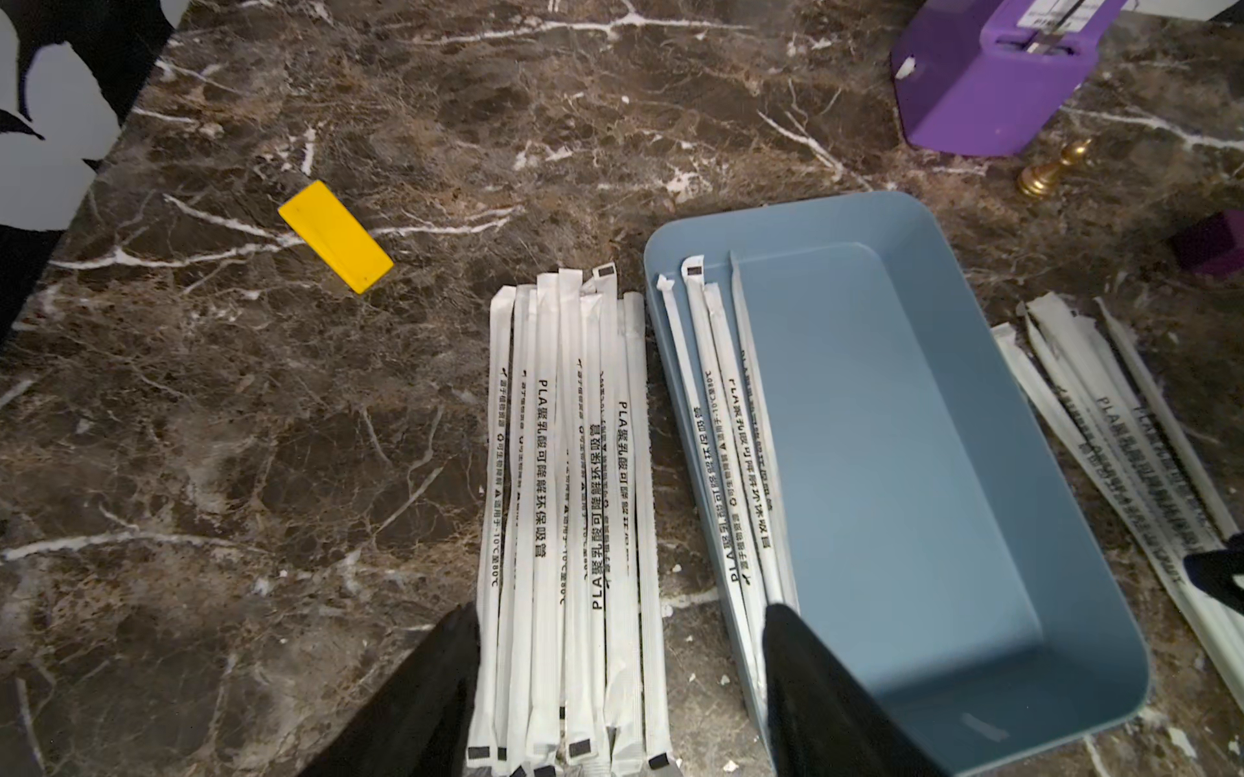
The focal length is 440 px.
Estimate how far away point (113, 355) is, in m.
0.26
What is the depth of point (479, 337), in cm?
27.3
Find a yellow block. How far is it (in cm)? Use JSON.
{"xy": [317, 214], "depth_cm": 25.5}
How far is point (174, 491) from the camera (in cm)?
23.5
